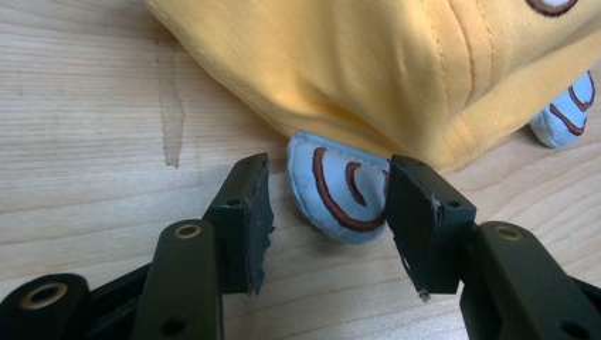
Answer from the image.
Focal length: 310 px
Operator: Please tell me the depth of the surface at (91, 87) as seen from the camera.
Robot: 11.9 centimetres.
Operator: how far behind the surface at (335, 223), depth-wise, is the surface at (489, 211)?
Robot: 2.5 centimetres.
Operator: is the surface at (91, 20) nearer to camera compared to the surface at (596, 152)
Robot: Yes.
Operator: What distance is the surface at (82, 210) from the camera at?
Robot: 9.9 centimetres.
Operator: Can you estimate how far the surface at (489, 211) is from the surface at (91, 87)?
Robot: 16.9 centimetres.
